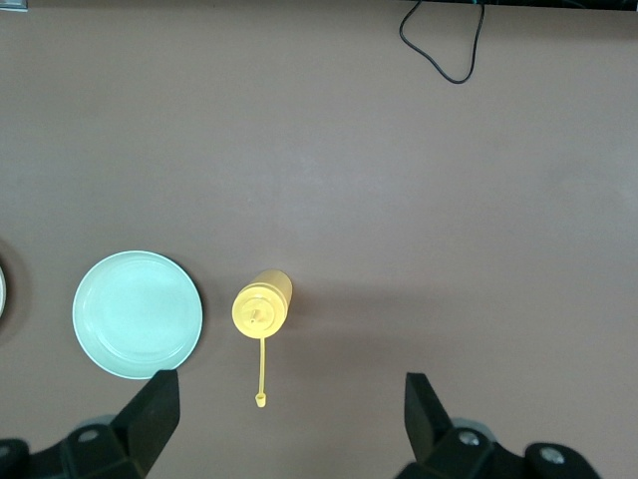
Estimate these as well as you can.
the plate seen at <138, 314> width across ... 19.6 cm
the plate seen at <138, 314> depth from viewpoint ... 60.1 cm
